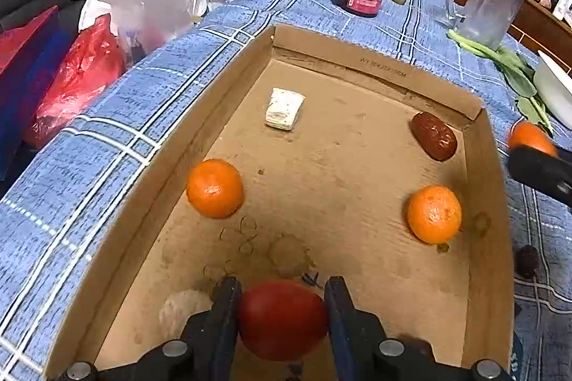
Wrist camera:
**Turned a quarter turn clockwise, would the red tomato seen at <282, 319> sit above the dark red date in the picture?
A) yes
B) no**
A) yes

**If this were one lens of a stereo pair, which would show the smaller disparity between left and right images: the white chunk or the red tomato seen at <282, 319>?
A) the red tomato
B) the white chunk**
B) the white chunk

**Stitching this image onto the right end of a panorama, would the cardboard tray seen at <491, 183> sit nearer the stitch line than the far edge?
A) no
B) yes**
A) no

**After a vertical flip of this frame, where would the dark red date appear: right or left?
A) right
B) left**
A) right

